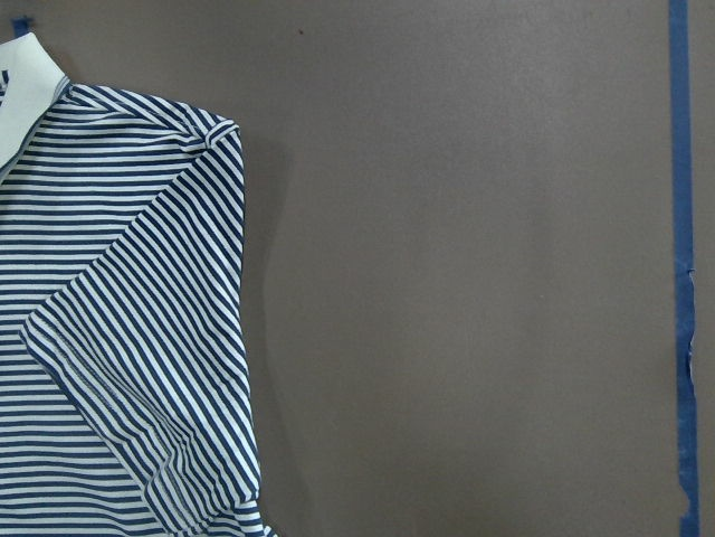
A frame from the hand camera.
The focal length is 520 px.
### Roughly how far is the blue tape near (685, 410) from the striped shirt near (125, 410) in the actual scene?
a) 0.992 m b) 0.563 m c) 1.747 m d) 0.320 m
d)

